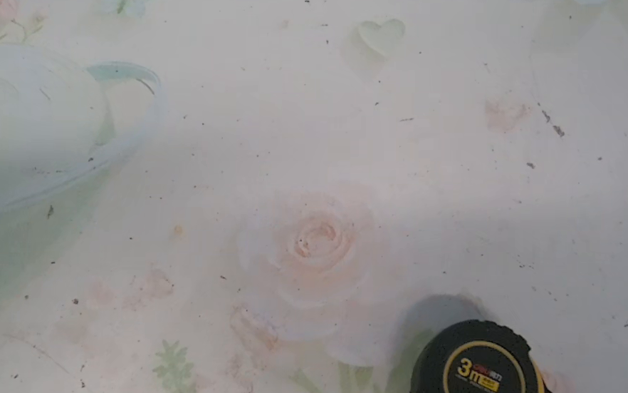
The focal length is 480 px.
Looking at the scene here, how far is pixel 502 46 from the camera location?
0.375m

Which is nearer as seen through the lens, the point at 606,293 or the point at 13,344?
the point at 13,344

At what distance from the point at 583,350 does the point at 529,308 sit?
0.115ft

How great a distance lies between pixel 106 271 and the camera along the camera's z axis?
287mm

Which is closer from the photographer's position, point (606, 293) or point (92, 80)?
point (606, 293)

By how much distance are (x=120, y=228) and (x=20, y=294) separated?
70 millimetres

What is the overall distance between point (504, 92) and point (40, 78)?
32.9cm

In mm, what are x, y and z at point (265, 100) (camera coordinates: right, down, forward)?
(-35, -59, 350)

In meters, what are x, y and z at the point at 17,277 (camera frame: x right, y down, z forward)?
(-0.184, 0.047, 0.284)

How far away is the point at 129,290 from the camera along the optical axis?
281mm

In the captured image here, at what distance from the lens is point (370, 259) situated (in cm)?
29.4

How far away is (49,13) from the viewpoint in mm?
387

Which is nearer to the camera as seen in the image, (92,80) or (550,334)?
(550,334)

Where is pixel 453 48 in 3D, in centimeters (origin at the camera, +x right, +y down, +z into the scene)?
(9.9, -9.4, 37.3)

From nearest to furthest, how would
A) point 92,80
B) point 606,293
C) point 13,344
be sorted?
point 13,344, point 606,293, point 92,80

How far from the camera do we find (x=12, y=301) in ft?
0.907

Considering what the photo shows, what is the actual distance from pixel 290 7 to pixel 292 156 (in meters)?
0.124

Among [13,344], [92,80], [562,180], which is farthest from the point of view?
[92,80]

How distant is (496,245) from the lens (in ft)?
0.984

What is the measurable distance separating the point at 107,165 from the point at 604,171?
0.324 m

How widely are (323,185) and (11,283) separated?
0.203 m

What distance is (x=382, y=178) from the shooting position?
32.1 centimetres

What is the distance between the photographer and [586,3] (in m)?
0.395
